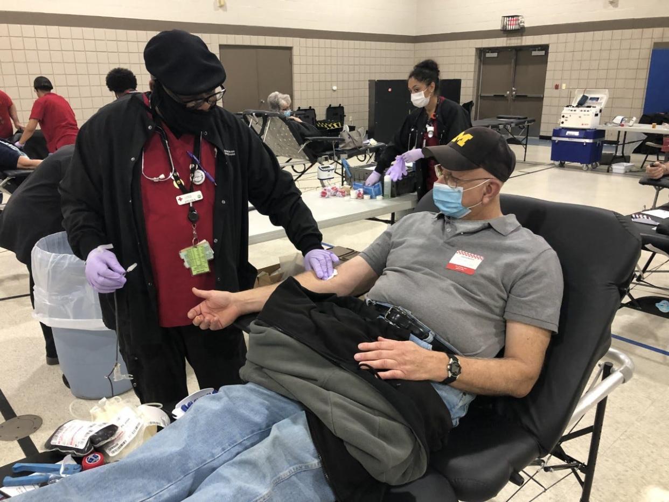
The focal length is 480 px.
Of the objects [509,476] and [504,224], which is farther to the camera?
[504,224]

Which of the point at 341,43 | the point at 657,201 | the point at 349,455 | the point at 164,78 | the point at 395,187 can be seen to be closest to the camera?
the point at 349,455

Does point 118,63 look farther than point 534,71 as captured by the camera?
No

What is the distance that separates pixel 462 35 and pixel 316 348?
439 inches

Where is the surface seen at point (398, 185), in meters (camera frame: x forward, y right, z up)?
(3.22, 0.43, 0.44)

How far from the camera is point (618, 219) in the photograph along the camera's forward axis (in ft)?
4.63

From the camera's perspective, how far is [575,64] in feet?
30.6

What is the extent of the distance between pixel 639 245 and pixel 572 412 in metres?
0.51

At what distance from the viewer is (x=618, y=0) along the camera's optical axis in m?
8.58

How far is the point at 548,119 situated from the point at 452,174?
9.71 meters

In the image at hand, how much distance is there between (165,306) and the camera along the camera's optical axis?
1.51 meters

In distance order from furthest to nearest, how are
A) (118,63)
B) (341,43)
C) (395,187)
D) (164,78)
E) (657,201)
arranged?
(341,43)
(118,63)
(657,201)
(395,187)
(164,78)

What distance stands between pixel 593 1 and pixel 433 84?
25.6ft

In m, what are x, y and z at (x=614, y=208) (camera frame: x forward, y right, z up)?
(5.10, 2.98, 0.46)

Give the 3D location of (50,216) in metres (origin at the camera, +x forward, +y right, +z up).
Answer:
(2.21, -1.31, 0.16)

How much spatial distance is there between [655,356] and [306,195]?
2.23 m

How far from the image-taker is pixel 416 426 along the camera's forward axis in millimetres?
1059

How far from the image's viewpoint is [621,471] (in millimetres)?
1778

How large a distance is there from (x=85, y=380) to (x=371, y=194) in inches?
76.9

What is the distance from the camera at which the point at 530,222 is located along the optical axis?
5.16 feet

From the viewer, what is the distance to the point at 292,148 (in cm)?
553

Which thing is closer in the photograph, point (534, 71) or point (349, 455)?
point (349, 455)

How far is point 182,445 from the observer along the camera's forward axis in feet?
3.34
